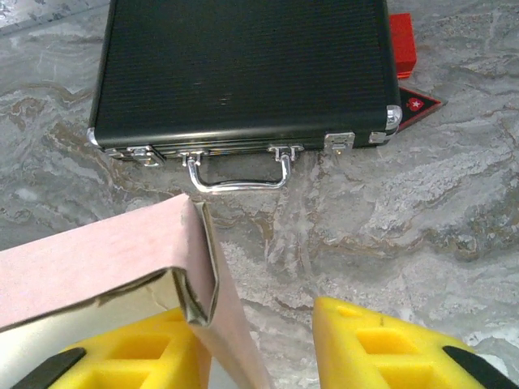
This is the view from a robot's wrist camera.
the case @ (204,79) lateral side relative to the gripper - Left
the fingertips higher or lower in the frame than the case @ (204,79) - Lower
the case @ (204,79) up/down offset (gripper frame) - Up 43 millimetres
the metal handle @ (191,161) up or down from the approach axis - Down
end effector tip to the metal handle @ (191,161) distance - 248 millimetres
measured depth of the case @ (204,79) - 303 millimetres
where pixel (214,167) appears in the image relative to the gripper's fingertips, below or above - Above
